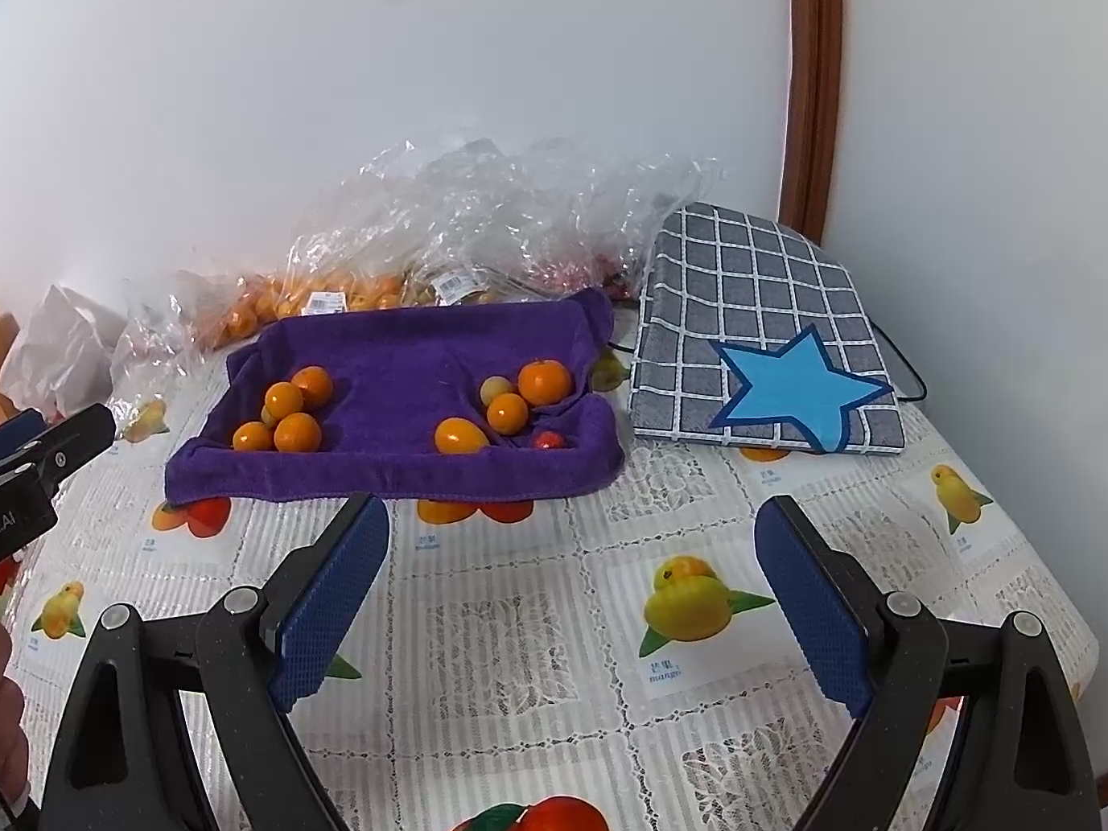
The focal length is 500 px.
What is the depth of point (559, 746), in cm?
19.6
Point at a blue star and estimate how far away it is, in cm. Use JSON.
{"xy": [792, 384], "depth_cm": 39.4}
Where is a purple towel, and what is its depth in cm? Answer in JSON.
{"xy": [403, 369], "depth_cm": 45.2}
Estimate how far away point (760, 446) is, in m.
0.358
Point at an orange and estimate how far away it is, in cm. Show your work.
Position in the image: (546, 380)
Edges: (517, 387), (570, 378)
Size in pixels = sqrt((570 - 517)**2 + (387 - 378)**2) = 54 px
Physical size ~ 4.3 cm
Distance = focal length * physical size / size in pixels = 500 * 4.3 / 54 = 39.8 cm
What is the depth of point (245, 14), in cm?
40.1
